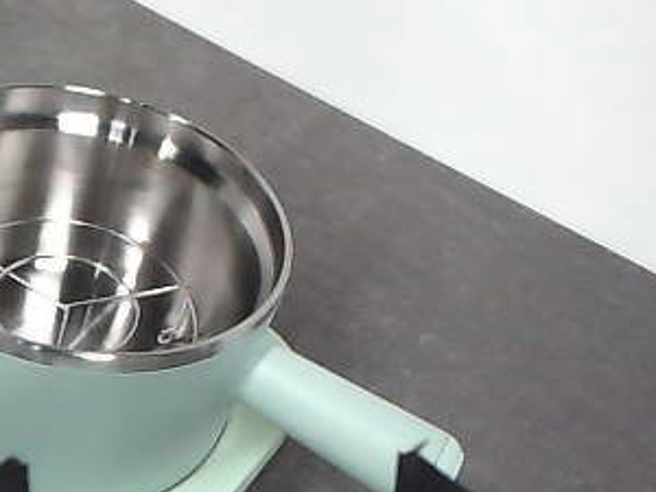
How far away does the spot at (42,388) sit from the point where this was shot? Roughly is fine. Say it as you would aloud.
thirty centimetres

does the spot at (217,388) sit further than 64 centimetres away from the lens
no

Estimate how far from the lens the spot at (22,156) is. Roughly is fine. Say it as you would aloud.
thirty-nine centimetres

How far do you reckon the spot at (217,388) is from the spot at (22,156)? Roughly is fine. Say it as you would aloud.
thirteen centimetres

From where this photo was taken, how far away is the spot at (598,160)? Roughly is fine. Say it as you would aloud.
seventy-two centimetres

